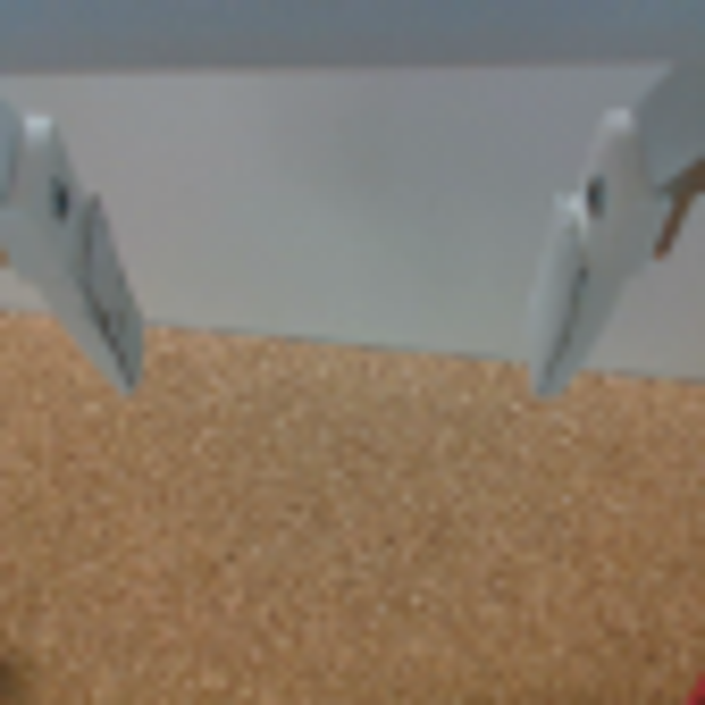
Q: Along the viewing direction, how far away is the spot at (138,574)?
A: I'd estimate 348 mm.
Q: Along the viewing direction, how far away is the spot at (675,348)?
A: I'd estimate 435 mm.
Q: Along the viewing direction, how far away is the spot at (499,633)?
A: I'd estimate 338 mm.
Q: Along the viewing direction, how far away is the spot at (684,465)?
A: I'd estimate 404 mm.
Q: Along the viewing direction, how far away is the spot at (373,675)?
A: I'd estimate 322 mm.
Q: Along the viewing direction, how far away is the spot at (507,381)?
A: I'd estimate 438 mm.
